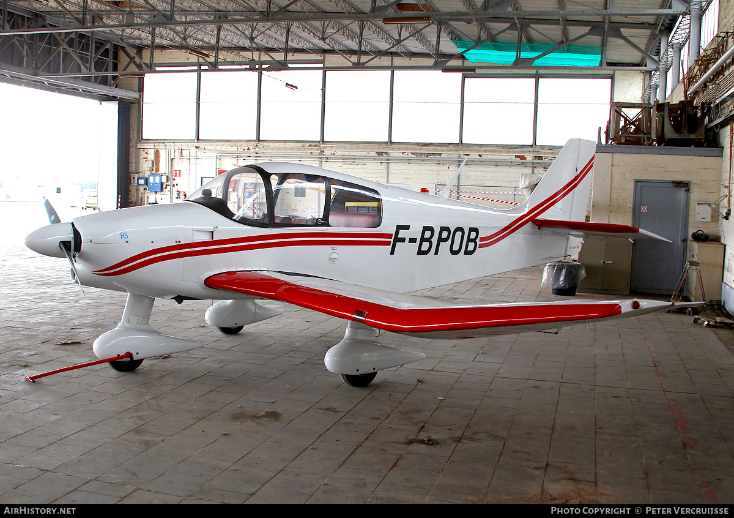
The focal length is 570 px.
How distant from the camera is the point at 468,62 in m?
21.6

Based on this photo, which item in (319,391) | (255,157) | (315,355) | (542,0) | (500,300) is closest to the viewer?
(319,391)

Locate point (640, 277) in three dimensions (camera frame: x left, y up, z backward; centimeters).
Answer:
(-553, -38, -1152)

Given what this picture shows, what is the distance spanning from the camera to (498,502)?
3260 mm

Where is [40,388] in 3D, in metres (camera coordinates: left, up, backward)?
(2.88, -1.14, -5.04)

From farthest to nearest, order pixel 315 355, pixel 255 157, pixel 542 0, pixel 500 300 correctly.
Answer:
pixel 255 157 → pixel 542 0 → pixel 500 300 → pixel 315 355

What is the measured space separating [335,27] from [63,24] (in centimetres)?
961

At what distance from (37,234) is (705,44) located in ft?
42.4

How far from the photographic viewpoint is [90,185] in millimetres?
49188

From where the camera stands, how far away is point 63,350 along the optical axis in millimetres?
6352

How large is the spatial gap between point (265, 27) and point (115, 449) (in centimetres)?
1826

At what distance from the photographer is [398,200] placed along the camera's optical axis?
6.28m

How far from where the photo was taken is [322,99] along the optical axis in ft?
76.4

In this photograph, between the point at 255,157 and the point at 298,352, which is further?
the point at 255,157

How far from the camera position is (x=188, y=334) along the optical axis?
24.1 feet

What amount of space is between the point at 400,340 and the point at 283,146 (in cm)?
1753

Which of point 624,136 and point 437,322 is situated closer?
point 437,322

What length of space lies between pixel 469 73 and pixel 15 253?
1645cm

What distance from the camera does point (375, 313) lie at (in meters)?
4.26

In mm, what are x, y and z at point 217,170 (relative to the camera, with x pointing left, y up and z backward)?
(6396, 3780, -24406)

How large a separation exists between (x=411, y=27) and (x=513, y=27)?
16.2 ft

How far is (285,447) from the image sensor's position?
3.97m

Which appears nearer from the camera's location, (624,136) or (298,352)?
(298,352)
